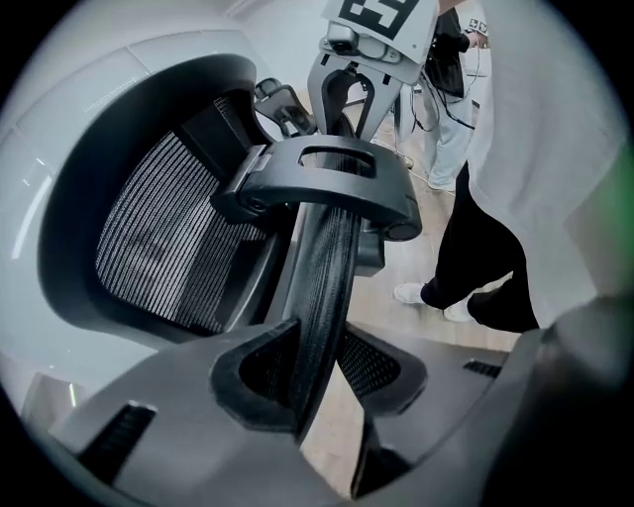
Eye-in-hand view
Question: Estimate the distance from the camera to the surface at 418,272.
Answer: About 29.4 inches

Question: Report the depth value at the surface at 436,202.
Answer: About 34.1 inches

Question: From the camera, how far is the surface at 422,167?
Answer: About 40.1 inches

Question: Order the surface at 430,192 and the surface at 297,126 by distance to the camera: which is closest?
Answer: The surface at 430,192

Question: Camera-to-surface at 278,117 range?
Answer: About 47.4 inches

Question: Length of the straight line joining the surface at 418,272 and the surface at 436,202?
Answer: About 21.7 inches

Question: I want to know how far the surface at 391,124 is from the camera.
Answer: About 57.5 inches

